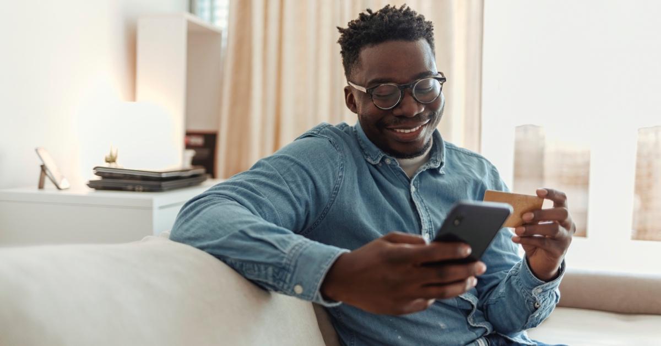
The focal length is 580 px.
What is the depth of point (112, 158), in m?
2.230
